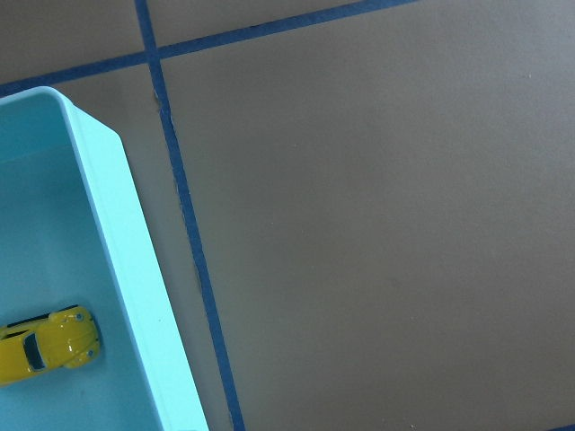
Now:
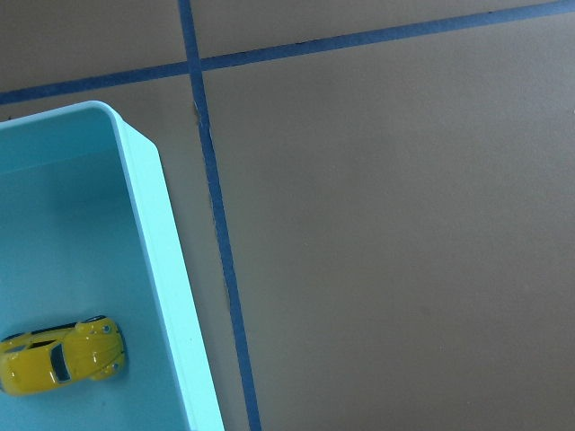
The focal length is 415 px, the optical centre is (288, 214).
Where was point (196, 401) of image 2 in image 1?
[163, 378]
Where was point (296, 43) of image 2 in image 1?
[251, 26]
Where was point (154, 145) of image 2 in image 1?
[115, 133]
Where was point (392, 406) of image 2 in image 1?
[368, 379]
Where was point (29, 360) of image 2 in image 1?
[2, 351]
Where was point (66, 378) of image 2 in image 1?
[41, 367]
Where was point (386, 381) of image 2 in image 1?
[361, 354]
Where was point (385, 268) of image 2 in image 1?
[352, 243]
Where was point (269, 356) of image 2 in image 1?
[243, 337]
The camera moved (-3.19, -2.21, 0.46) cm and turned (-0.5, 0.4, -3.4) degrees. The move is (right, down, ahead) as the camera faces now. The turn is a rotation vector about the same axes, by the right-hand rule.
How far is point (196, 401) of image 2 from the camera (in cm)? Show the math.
Match in image 1: (163, 378)
Lens distortion: small
Without the rotation = (163, 378) rotated by (0.5, -0.4, 3.4) degrees = (151, 366)
Disparity in x = 151 − 196 = -45 px
Pixels from centre = 151 − 288 = -137 px
Depth = (focal length × move right − pixels from centre × move ahead) / disparity = (415 × (-3.19) − (-137) × 0.46) / (-45) = (-1323.85 − (-63.02)) / (-45) = -1260.83 / (-45) = 28.0 cm
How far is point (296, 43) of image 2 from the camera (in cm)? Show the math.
Match in image 1: (251, 26)
Lens distortion: small
Without the rotation = (251, 26) rotated by (0.5, -0.4, 3.4) degrees = (259, 20)
Disparity in x = 259 − 296 = -37 px
Pixels from centre = 259 − 288 = -29 px
Depth = (focal length × move right − pixels from centre × move ahead) / disparity = (415 × (-3.19) − (-29) × 0.46) / (-37) = (-1323.85 − (-13.34)) / (-37) = -1310.51 / (-37) = 35.4 cm
